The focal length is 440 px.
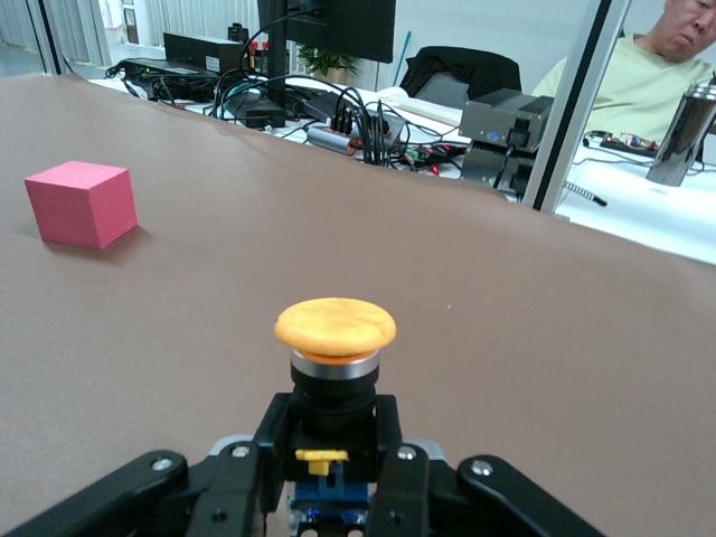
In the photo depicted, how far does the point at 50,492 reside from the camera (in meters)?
0.205

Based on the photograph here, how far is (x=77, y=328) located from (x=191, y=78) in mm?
889

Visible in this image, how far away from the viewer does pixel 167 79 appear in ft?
3.283

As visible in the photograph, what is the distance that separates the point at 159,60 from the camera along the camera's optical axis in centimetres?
111.0

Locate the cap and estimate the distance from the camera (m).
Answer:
(335, 324), 0.130 m

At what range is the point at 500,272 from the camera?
1.427 ft

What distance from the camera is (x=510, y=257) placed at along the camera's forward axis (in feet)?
1.518

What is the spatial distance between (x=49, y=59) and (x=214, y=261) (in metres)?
1.010

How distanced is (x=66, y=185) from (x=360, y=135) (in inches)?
17.94

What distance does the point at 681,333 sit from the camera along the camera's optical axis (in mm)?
374

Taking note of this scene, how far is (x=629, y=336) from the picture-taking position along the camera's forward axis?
365mm

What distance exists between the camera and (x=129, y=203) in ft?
1.381

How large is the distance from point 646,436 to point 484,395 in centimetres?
10.1

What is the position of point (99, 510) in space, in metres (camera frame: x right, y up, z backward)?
(-0.056, -0.051, -0.092)

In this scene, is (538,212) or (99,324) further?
(538,212)

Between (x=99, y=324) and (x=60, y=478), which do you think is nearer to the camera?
(x=60, y=478)

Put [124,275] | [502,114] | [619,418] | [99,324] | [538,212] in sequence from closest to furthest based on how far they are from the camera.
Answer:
[619,418], [99,324], [124,275], [538,212], [502,114]

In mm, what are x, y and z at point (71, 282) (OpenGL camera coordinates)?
(-235, -7, -348)
